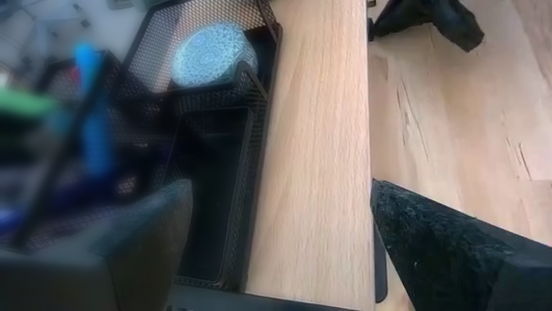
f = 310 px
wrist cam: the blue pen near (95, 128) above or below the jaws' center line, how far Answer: Up by 0.7 centimeters.
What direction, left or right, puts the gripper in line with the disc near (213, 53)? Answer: Left.
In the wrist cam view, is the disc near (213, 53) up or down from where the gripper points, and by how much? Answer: Up by 3.8 centimeters.
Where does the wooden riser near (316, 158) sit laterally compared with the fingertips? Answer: Right by 2.8 centimeters.
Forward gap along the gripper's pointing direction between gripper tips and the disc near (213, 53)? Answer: 13.2 centimeters.
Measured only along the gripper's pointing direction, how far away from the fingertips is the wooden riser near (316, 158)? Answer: 8.5 centimeters.
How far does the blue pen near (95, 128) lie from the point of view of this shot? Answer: 15.8 centimeters.
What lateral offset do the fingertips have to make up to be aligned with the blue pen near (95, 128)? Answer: Left by 9.2 centimeters.
